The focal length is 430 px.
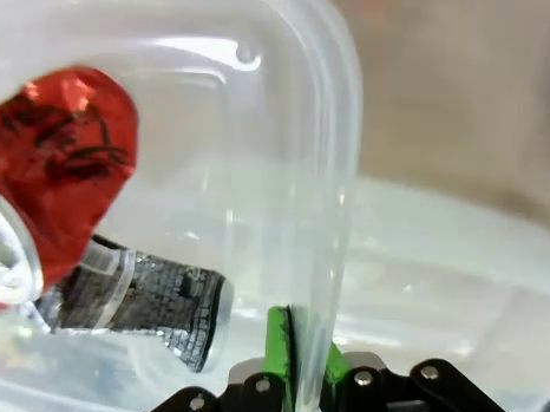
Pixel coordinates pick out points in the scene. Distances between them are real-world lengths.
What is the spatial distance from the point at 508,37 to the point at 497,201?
0.12 metres

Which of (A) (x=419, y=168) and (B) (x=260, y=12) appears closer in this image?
(B) (x=260, y=12)

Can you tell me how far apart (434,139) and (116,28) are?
0.23 meters

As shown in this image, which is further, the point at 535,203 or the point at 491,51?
the point at 535,203

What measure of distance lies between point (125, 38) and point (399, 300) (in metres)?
0.30

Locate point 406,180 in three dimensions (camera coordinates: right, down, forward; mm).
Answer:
(93, -19, 295)

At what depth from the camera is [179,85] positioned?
0.28m

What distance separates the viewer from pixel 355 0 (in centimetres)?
23.7

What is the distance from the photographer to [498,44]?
23.1 centimetres

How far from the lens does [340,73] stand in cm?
26.2

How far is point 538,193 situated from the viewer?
0.28m

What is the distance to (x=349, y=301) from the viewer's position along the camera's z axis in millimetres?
367

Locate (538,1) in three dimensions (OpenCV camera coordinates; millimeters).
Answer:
(161, -130, 209)

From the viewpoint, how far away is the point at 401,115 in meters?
0.27

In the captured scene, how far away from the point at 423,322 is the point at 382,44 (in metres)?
0.25

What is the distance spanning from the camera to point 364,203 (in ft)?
0.97

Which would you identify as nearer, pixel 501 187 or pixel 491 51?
pixel 491 51
